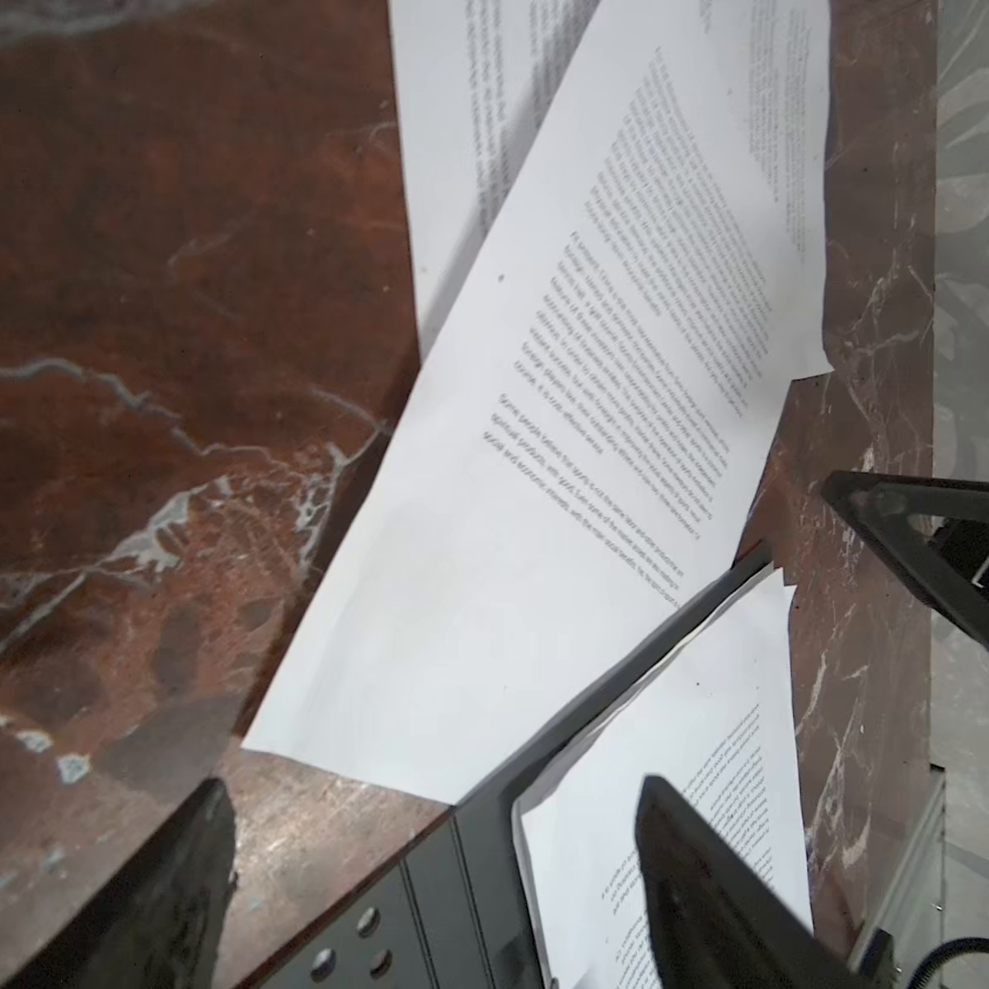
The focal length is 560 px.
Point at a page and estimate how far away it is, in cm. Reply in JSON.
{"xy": [555, 509], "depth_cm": 19.9}
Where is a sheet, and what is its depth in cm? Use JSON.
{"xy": [703, 726], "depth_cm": 26.6}
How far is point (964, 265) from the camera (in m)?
0.498
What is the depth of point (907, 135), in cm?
40.9
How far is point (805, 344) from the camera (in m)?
0.319
